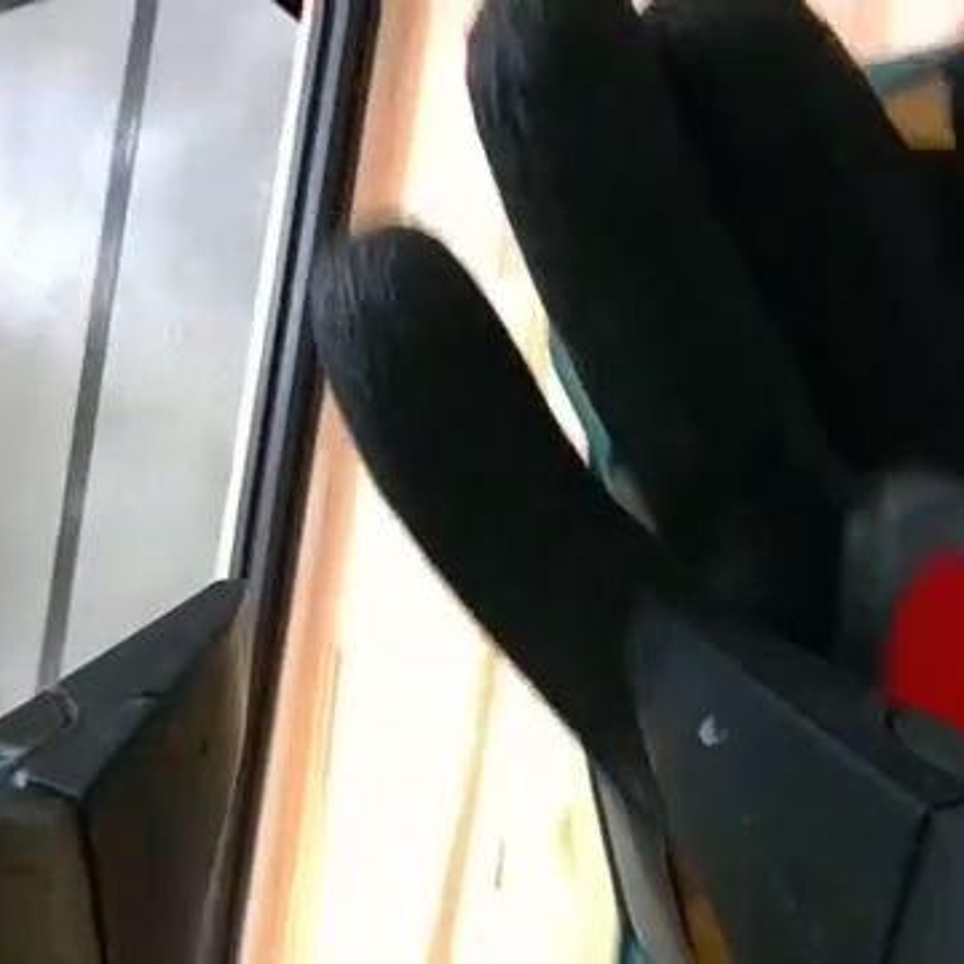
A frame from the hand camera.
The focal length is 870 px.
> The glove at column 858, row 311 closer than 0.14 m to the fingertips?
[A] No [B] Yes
[B]
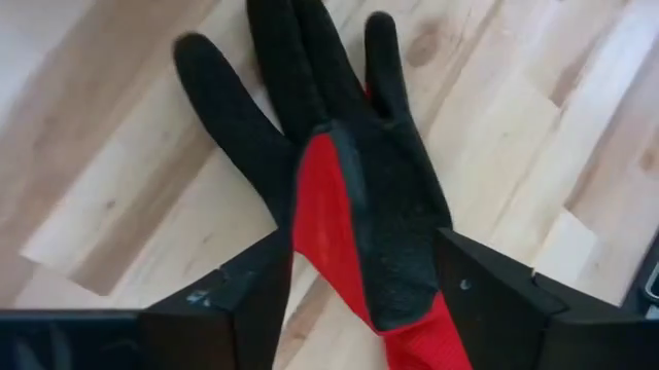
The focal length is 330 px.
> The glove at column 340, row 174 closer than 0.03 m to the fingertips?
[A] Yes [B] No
[B]
